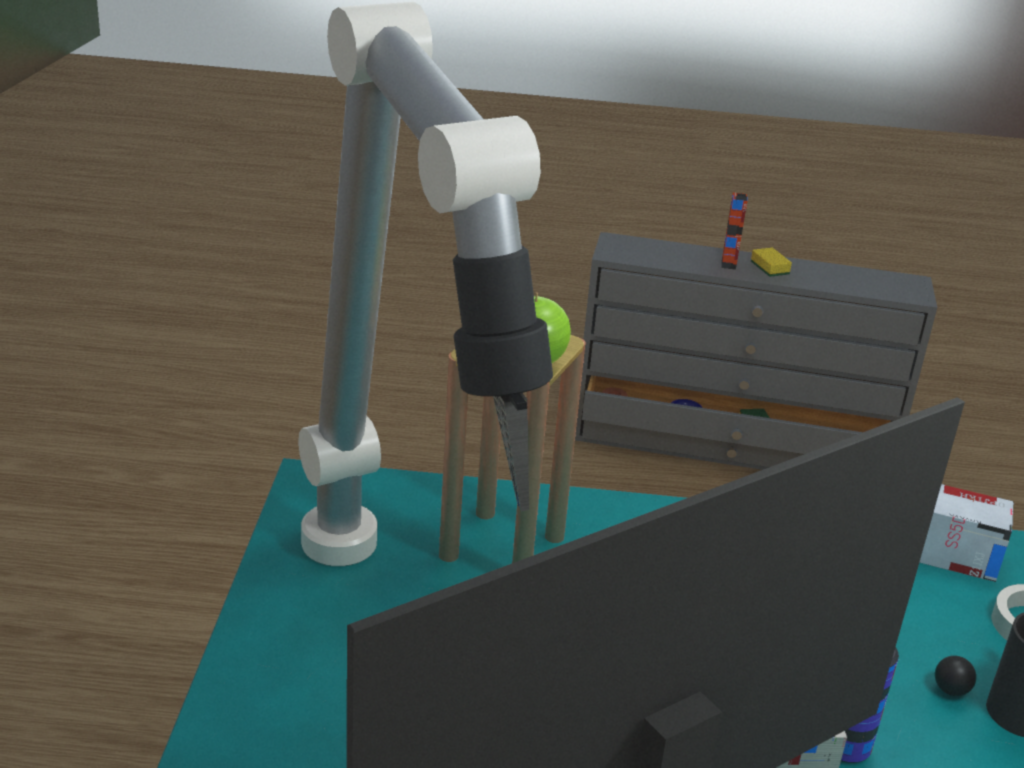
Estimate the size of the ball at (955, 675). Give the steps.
Real size ≈ 4.2 cm
Opposite edges: (935, 675), (976, 675)
Apparent size = 976 − 935 = 41 px
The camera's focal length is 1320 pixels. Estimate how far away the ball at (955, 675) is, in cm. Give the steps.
Depth = focal length × real size ÷ apparent size = 1320 × 4.2 ÷ 41 = 135.2 cm
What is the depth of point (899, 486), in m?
1.031
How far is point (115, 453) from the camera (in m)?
3.255
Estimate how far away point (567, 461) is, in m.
1.546
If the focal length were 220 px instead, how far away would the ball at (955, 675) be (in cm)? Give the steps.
Depth = focal length × real size ÷ apparent size = 220 × 4.2 ÷ 41 = 22.5 cm
